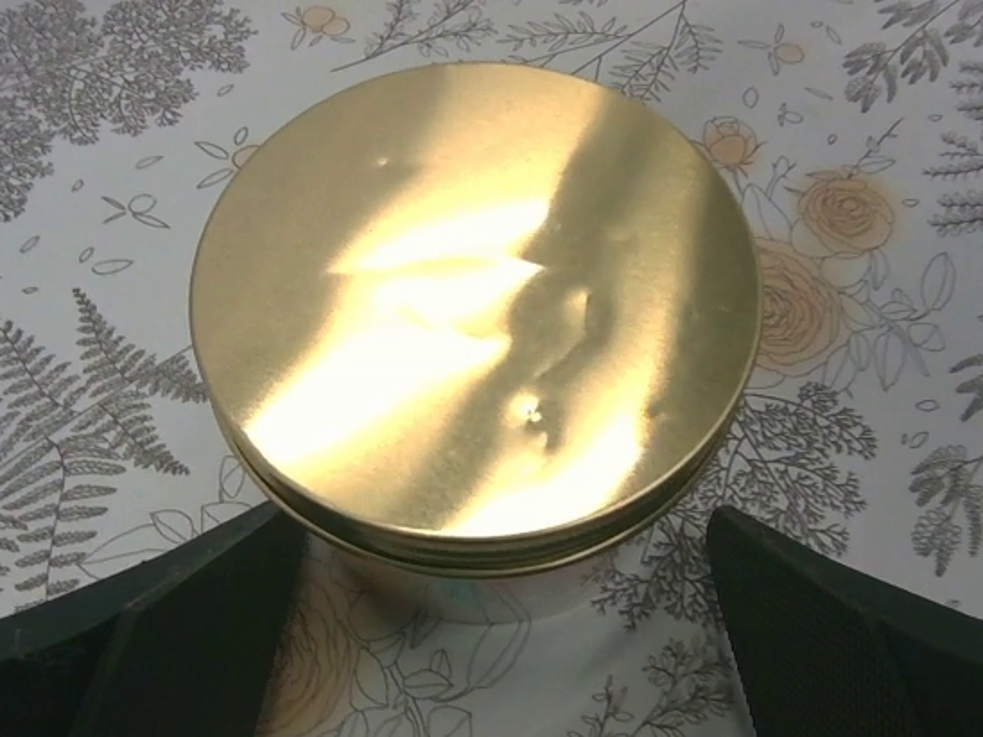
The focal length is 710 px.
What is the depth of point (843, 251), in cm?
19.0
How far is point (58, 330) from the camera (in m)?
0.171
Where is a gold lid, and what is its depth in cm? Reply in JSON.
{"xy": [474, 300], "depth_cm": 9.7}
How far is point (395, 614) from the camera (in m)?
0.147
